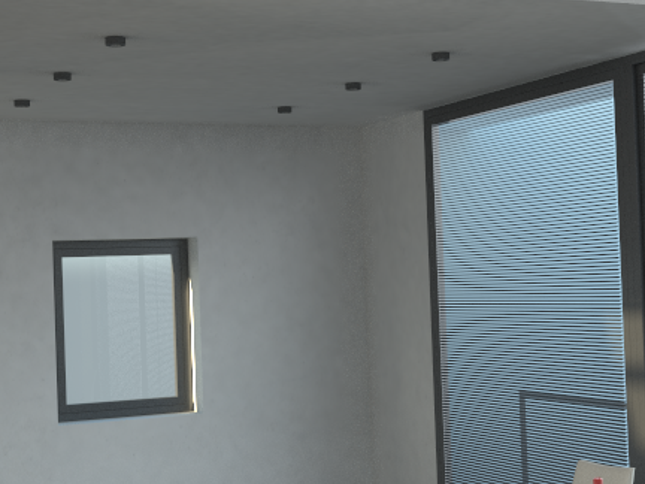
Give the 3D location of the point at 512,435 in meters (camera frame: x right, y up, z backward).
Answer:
(1.03, -1.05, -7.14)

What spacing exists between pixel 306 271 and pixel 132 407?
4.59ft

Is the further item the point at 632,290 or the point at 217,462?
the point at 217,462

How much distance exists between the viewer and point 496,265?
7.26 metres

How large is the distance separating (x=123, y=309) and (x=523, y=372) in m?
2.67

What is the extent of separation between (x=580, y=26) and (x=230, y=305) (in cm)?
366

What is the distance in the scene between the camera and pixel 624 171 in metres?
6.15

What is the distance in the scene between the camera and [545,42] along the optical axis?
5725mm

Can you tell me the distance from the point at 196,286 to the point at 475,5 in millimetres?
3894

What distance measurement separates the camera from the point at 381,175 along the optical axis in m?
8.50

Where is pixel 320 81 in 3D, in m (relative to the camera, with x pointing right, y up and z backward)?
(-0.01, 0.81, -6.66)

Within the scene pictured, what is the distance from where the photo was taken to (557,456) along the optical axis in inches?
264

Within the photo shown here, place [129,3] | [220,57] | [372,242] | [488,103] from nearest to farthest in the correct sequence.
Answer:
[129,3], [220,57], [488,103], [372,242]

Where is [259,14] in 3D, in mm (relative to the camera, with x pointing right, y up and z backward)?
(-234, 846, -4939)

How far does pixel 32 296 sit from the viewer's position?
7881mm

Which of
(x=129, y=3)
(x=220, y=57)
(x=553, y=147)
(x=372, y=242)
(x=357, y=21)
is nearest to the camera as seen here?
(x=129, y=3)

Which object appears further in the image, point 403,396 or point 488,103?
point 403,396

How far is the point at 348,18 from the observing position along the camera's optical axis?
5072 mm

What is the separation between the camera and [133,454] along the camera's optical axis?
318 inches

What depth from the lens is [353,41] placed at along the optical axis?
5556 mm

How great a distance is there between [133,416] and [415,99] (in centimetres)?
268

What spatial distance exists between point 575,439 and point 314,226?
8.77 feet

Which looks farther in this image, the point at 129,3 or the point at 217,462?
the point at 217,462
